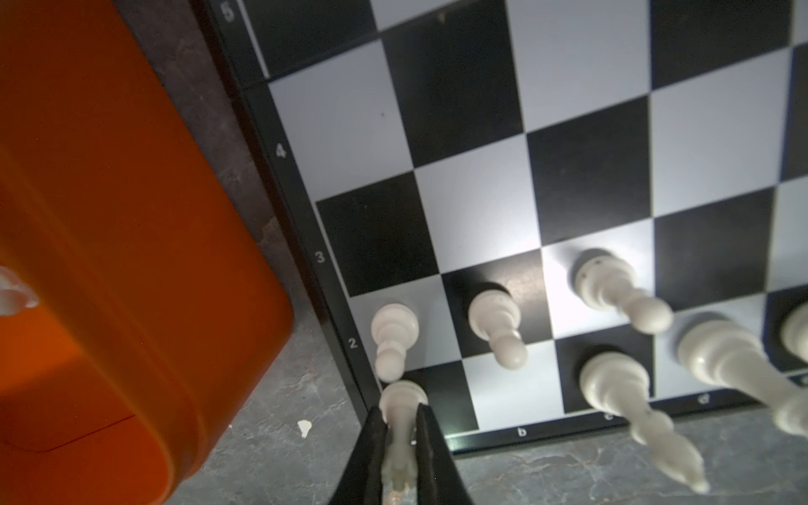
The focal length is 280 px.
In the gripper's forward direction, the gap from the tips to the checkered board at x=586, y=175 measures 2 cm.
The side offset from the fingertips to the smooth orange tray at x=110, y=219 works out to 6 cm to the left.
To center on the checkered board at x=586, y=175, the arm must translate right.
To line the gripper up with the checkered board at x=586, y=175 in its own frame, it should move 5 cm to the right and 7 cm up.
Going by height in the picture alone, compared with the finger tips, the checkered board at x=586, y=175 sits higher.
